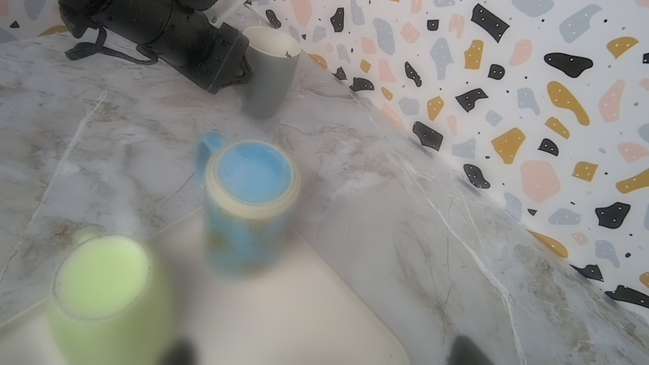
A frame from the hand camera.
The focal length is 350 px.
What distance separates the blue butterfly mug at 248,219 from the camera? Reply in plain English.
It's about 28.4 centimeters away.
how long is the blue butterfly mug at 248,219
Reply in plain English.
Probably 13.2 centimeters.
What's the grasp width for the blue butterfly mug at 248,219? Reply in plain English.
About 7.7 centimeters, judging by the image.
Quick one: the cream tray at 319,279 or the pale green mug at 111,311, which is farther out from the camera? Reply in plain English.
It would be the cream tray.
